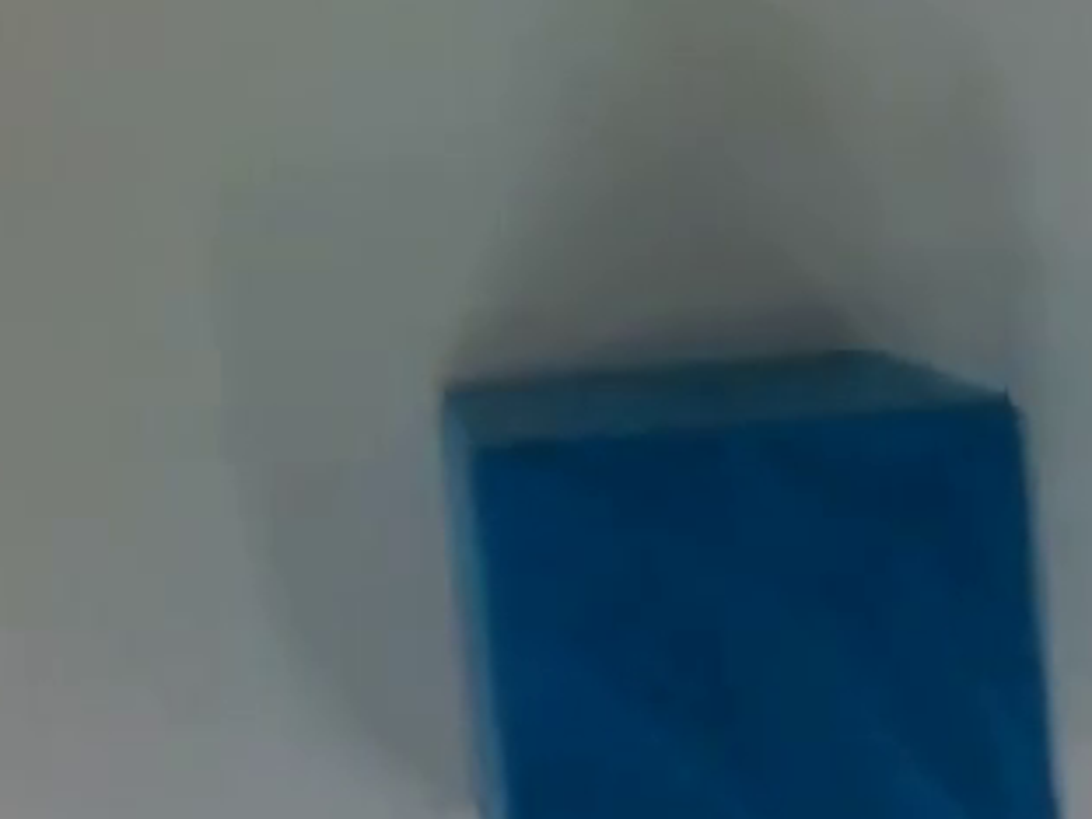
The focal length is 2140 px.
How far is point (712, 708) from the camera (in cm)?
18.6
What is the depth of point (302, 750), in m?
0.237
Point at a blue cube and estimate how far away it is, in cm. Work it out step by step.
Location: (750, 663)
Opposite edges: (478, 694), (1042, 641)
Span in the image = √((1042 - 478)² + (694 - 641)²) = 566 px
True span ≈ 4.9 cm
Depth = focal length × true span / span in the image = 2140 × 4.9 / 566 = 18.5 cm
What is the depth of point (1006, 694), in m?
0.187
